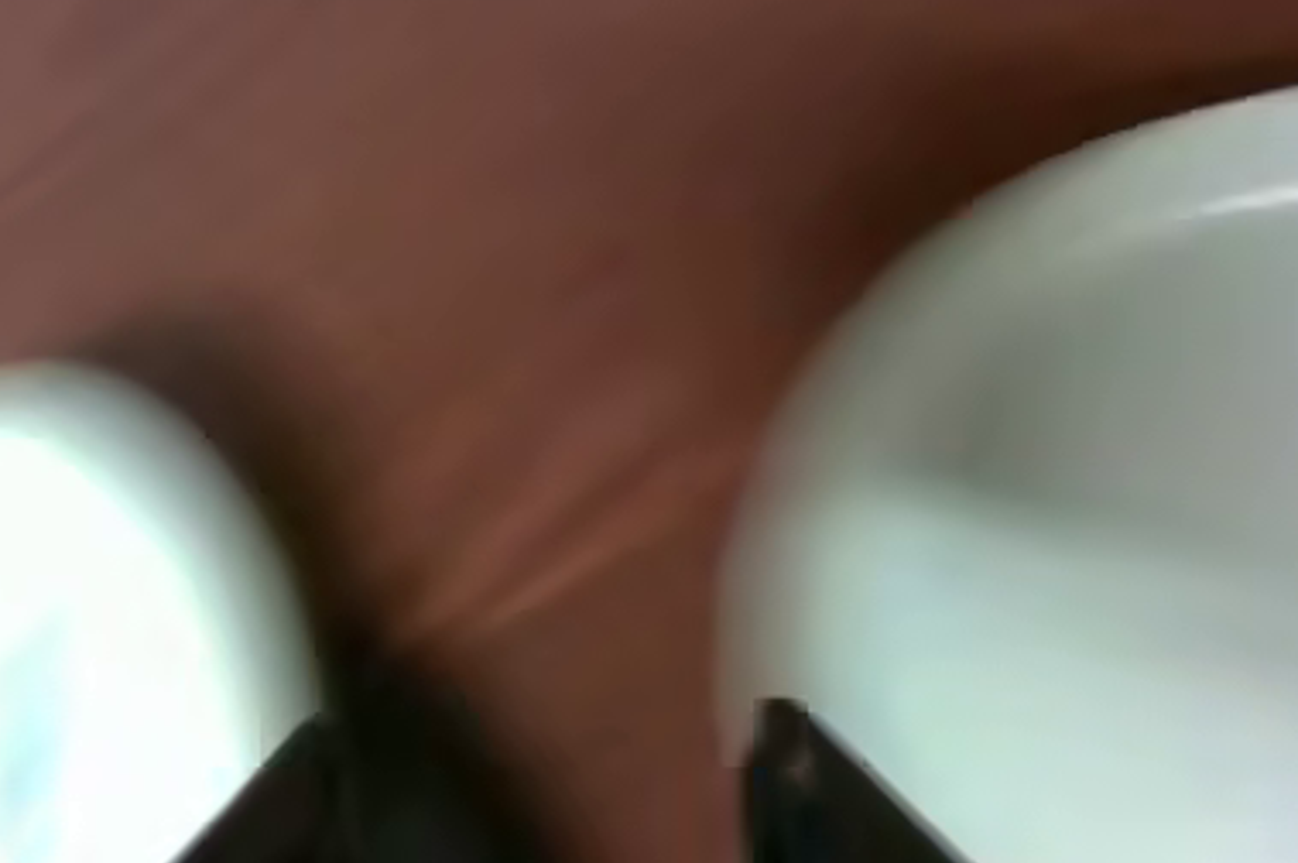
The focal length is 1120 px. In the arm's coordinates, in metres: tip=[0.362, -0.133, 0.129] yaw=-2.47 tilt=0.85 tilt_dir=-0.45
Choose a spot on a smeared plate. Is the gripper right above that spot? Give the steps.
Smeared plate: pixel (25, 690)
Going straight down, the gripper lands at: (840, 775)
Offset right in the image ~ -0.216 m
Offset up in the image ~ 0.018 m
Image right, in the arm's axes = (cos(yaw), sin(yaw)) = (cos(-2.47), sin(-2.47)) = (-0.783, -0.622)
Image up, in the arm's axes = (-sin(yaw), cos(yaw)) = (0.622, -0.783)
Move = offset right * image right + offset up * image up = -0.216 * (-0.783, -0.622) + 0.018 * (0.622, -0.783) = (0.180, 0.120) m
Target = tip + move = (0.362, -0.133) + (0.180, 0.120) = (0.542, -0.013) m
Length of the move = sqrt(0.180**2 + 0.120**2) = 0.216 m
Lined up (within 0.02 m)? 0.216 >= 0.02, so no
